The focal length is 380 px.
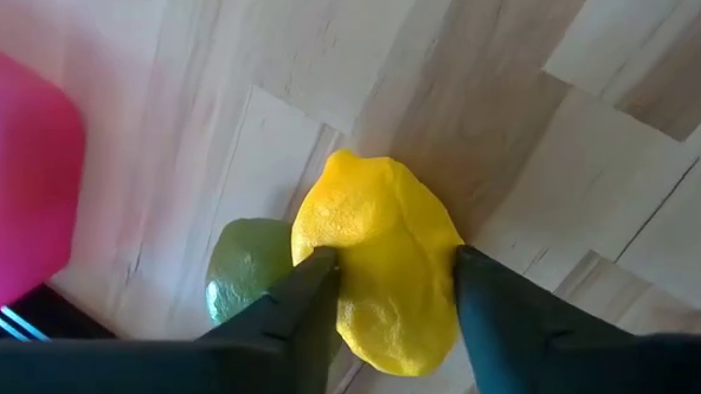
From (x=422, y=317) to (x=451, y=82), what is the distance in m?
0.067

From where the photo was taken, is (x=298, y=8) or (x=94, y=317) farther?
(x=94, y=317)

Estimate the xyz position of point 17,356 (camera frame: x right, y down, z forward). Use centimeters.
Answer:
(-3.0, 1.4, 3.5)

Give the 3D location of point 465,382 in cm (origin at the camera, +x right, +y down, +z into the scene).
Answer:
(4.3, 6.9, 14.0)

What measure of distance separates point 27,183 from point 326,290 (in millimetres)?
153

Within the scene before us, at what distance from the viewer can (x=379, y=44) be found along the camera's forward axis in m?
0.115

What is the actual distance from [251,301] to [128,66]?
10.5 cm

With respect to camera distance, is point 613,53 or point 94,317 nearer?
point 613,53

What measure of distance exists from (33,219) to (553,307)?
0.664ft

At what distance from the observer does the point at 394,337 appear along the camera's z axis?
0.308 feet

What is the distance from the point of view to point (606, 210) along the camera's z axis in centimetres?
10.7

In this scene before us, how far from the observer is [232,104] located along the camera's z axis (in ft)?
0.452

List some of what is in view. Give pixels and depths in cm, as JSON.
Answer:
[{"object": "green fruit", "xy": [244, 266], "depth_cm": 11.2}, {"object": "yellow fruit", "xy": [380, 260], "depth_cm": 9.4}]

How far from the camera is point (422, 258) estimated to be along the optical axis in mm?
93

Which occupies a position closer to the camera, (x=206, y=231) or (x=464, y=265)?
(x=464, y=265)

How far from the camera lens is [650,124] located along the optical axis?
98mm

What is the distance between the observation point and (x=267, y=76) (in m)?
0.130

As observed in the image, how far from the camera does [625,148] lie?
0.101m
